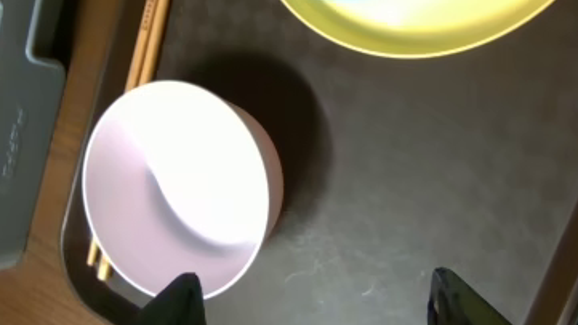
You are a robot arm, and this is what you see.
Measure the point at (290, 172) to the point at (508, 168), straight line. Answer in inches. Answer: 5
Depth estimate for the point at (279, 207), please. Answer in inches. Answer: 12
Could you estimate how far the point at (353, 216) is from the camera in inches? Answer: 12
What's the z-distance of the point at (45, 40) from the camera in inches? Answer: 14
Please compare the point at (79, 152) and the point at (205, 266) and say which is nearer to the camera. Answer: point at (205, 266)
